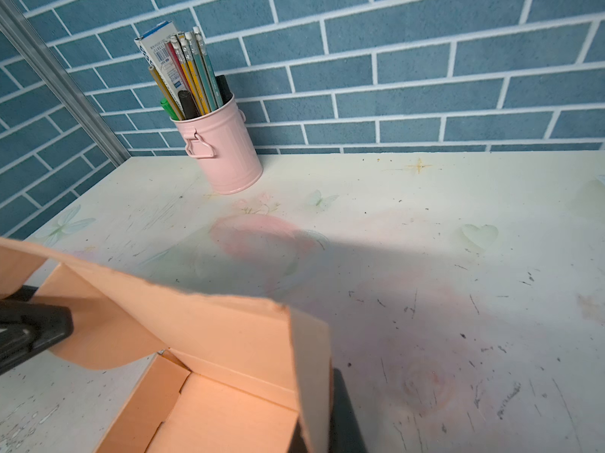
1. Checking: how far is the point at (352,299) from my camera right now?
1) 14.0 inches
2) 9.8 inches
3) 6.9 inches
2
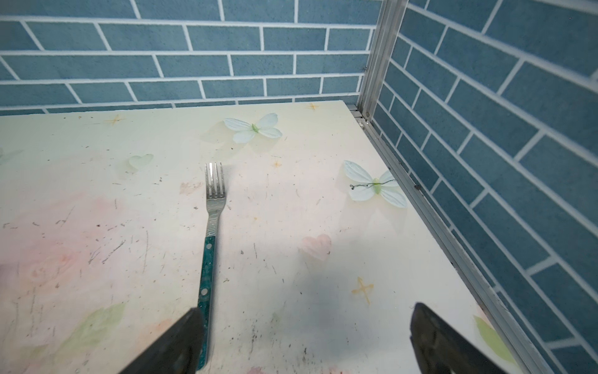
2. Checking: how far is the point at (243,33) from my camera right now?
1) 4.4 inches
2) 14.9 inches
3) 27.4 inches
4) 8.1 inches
2
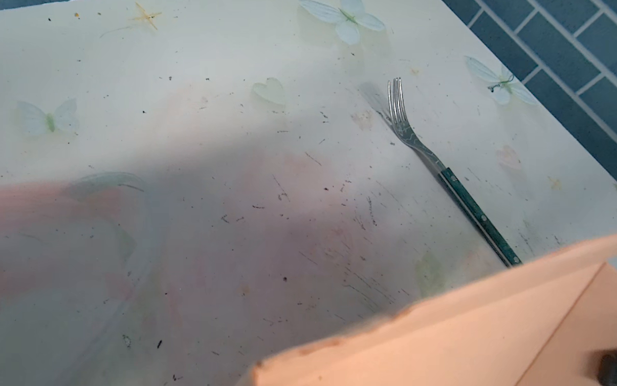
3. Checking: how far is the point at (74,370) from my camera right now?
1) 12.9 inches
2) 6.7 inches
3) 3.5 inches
2
